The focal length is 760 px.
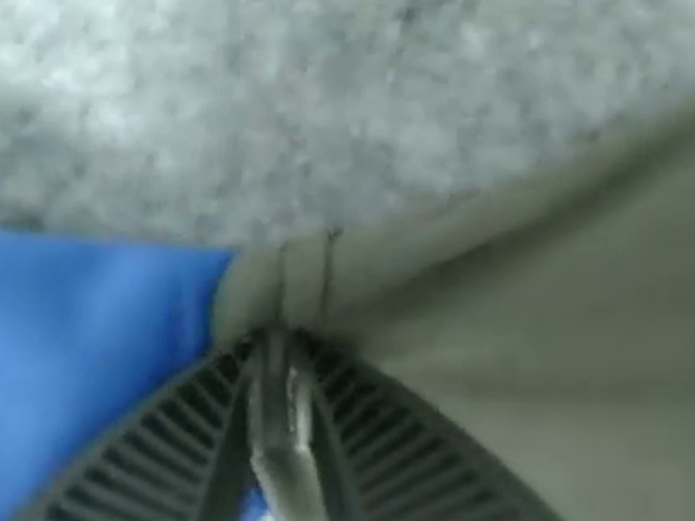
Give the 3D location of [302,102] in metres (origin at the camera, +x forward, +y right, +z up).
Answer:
(0.118, -0.007, 0.025)

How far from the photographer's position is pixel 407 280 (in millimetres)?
121

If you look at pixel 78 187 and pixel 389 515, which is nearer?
pixel 389 515

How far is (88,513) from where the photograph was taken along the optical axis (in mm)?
87

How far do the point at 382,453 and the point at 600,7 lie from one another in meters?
0.07

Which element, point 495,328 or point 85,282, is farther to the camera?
point 495,328

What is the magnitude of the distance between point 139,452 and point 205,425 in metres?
0.01

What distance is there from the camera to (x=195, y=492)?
0.306 ft

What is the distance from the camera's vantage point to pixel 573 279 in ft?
0.39

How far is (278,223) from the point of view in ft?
0.41

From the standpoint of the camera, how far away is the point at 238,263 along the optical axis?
0.399ft

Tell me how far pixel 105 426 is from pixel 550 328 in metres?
0.07

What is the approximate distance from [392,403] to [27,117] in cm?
7.2

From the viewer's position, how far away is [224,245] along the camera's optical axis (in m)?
0.12

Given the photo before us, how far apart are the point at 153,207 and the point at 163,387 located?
3.2 centimetres

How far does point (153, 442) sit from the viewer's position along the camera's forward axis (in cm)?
9.9

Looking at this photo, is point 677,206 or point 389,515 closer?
point 389,515

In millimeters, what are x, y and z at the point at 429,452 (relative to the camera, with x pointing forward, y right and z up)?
(101, 11, -25)

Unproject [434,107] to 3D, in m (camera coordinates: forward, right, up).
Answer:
(0.118, 0.014, 0.024)

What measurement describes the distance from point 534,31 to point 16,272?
0.08 m

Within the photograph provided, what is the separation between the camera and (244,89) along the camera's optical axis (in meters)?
0.12
